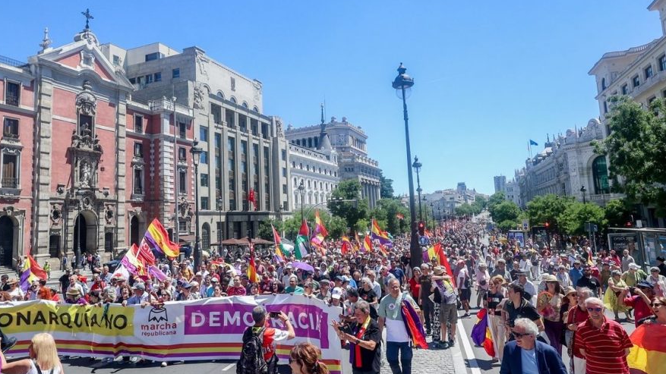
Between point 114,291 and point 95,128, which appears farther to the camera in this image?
point 95,128

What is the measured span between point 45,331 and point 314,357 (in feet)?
28.8

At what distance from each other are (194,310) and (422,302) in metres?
5.17

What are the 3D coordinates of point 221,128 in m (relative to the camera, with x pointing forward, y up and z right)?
(51.25, 6.70, -12.78)

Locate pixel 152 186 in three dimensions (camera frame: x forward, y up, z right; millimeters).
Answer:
(41718, 81, -16788)

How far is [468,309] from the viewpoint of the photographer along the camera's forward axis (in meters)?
14.4

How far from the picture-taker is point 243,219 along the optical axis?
52.7 m

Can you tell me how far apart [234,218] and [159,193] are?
11430 millimetres

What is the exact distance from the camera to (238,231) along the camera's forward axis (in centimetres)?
5289

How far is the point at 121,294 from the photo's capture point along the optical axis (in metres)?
11.9

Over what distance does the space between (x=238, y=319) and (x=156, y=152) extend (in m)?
36.2

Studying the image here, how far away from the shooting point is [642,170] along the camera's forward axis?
22290 mm

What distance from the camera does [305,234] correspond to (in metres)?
25.0

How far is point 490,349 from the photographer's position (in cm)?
865

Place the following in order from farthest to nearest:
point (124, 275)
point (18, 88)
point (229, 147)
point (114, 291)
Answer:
point (229, 147), point (18, 88), point (124, 275), point (114, 291)

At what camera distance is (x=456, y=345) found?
402 inches

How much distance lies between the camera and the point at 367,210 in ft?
206

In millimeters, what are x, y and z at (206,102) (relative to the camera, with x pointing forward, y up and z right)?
(49769, 9383, -14035)

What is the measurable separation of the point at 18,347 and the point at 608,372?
11.1 m

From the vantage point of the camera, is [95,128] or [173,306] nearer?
[173,306]

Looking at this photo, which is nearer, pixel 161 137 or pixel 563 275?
pixel 563 275

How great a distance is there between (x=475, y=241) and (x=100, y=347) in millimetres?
42833

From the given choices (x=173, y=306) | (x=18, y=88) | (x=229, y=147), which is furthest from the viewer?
(x=229, y=147)
